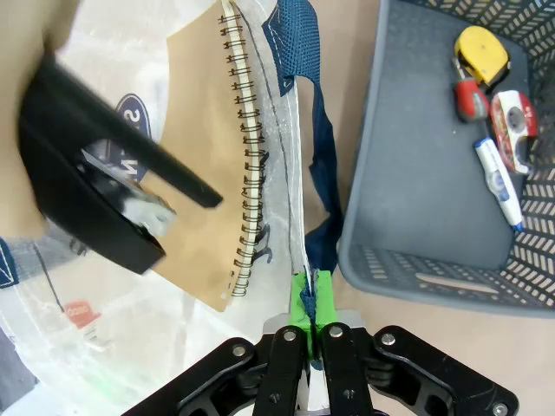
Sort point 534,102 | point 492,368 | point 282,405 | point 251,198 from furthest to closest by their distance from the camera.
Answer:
point 492,368 → point 534,102 → point 251,198 → point 282,405

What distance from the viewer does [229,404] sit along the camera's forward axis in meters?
0.092

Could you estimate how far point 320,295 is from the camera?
0.126 metres

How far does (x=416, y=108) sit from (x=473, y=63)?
9.6 centimetres

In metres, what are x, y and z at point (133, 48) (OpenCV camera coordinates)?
(-0.186, -0.213, 0.334)

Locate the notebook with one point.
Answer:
(208,130)

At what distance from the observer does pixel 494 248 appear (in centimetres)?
33.3

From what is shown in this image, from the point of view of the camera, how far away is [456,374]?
0.238 ft

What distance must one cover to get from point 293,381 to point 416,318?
326mm

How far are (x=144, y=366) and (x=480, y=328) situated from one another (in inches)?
18.00

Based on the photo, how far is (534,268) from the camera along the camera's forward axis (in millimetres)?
267

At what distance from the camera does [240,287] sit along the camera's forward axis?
237 mm

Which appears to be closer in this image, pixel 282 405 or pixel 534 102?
pixel 282 405

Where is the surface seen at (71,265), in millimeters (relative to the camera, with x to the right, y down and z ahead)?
(-278, 69, 355)

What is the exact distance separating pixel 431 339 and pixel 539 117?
1.059 feet

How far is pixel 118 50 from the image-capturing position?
1.098 feet

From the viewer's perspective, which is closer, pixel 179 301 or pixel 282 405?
pixel 282 405

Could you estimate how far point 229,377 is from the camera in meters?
0.087
